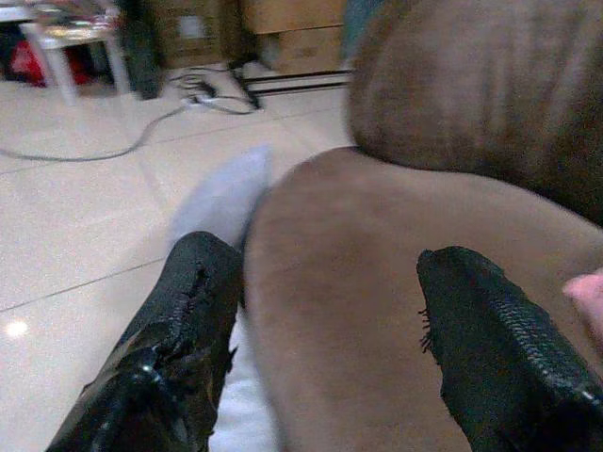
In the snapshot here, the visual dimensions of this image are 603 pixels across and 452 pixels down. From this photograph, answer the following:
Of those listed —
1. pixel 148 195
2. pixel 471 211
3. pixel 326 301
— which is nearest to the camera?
pixel 326 301

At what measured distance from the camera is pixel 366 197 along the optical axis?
51.0 cm

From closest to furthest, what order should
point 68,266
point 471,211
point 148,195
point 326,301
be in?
point 326,301
point 471,211
point 68,266
point 148,195

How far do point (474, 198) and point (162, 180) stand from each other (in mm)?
930

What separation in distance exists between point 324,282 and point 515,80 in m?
0.407

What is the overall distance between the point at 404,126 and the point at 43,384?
2.559 ft

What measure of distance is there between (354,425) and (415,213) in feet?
0.904

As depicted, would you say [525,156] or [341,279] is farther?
[525,156]

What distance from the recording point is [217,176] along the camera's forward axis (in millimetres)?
574

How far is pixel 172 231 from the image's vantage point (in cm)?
50.5

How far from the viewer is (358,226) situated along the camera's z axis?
0.461 metres

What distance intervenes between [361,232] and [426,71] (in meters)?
0.262

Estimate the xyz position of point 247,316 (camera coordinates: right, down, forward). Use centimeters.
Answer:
(-6.0, 9.9, 40.6)

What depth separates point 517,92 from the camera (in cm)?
54.4

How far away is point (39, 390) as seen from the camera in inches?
27.28

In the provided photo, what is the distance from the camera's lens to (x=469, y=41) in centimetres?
52.4

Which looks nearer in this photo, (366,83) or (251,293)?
(251,293)

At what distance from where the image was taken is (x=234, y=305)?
8.5 centimetres

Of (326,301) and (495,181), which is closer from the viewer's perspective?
(326,301)

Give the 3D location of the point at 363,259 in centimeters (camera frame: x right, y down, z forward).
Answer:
(6.5, 3.9, 41.8)

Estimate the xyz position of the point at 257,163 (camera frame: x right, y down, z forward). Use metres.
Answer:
(-0.073, -0.096, 0.610)

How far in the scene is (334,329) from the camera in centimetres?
35.7

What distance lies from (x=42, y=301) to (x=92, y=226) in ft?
0.781
